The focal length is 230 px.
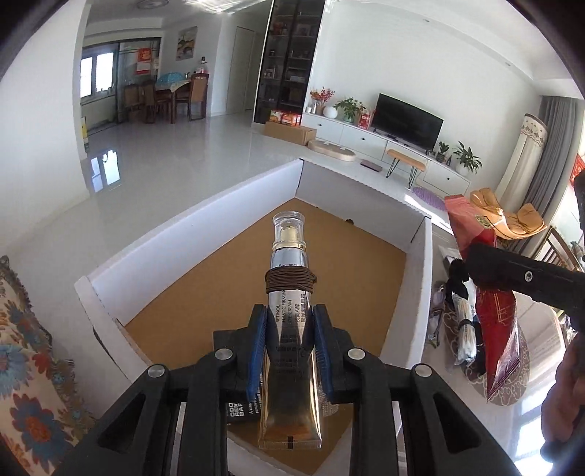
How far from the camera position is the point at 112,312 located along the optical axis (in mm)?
205

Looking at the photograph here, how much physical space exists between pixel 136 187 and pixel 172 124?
8.355 feet

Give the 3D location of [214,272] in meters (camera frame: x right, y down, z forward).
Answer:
(-0.108, 0.026, 0.322)

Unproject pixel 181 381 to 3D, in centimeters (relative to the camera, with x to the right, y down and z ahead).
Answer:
(-4.1, 4.9, 7.0)

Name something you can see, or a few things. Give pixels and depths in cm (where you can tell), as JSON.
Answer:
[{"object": "red packet", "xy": [494, 330]}, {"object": "small black packet", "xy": [240, 412], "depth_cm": 17.7}, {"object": "flowered cushion", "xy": [29, 366]}, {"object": "white box", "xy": [190, 227], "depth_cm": 28.4}, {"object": "silver-gold eye cream tube", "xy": [289, 293], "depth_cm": 11.8}]

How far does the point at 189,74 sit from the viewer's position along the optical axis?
119.79 inches

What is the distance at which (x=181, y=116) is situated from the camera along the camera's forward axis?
348.0 cm

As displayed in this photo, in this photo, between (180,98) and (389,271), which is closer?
(389,271)

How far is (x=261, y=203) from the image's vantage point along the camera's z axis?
0.412 m

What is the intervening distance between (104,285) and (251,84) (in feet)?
17.026

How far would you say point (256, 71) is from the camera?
360.8 cm

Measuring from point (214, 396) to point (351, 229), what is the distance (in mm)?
437

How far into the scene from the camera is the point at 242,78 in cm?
361.4

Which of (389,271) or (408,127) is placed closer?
(389,271)

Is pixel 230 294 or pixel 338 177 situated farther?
pixel 338 177

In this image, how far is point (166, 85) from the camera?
2.787 metres

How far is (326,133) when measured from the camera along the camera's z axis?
273.2cm

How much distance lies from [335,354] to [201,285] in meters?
0.258
